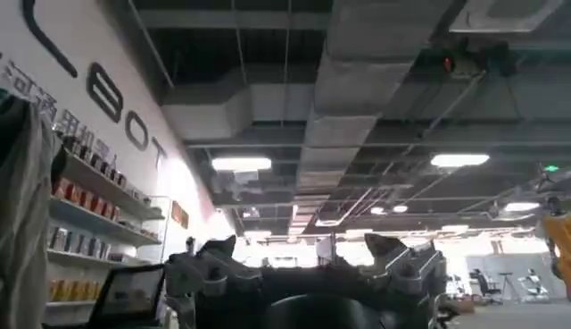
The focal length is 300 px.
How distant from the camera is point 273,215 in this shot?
0.379m

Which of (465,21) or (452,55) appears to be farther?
(452,55)

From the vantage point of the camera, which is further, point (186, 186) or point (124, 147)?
point (186, 186)

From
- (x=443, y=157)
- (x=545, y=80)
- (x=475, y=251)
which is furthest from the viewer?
(x=475, y=251)

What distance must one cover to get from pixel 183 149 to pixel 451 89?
0.707 feet

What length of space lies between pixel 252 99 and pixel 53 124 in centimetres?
13.5

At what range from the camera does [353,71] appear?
15.2 cm

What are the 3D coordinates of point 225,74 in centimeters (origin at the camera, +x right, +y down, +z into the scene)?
(-4.5, -6.7, 20.8)

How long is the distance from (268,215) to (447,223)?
0.227 meters

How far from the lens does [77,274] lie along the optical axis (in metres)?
0.114

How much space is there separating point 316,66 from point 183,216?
6.40 inches

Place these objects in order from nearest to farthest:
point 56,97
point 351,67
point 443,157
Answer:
point 56,97
point 351,67
point 443,157

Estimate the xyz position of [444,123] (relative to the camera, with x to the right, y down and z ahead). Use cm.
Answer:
(13.2, -3.9, 24.9)

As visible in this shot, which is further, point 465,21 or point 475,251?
point 475,251

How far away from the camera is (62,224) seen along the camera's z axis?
0.106 metres

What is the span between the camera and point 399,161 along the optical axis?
1.004 feet

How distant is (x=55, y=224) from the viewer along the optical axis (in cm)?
10.3

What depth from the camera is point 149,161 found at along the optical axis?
18.7 cm

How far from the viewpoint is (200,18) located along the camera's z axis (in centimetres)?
15.2

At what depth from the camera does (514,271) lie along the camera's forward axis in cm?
36.5

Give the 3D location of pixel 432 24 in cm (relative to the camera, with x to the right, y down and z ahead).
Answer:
(6.1, -6.1, 12.4)

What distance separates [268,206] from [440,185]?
208mm

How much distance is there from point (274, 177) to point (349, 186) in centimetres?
8.9
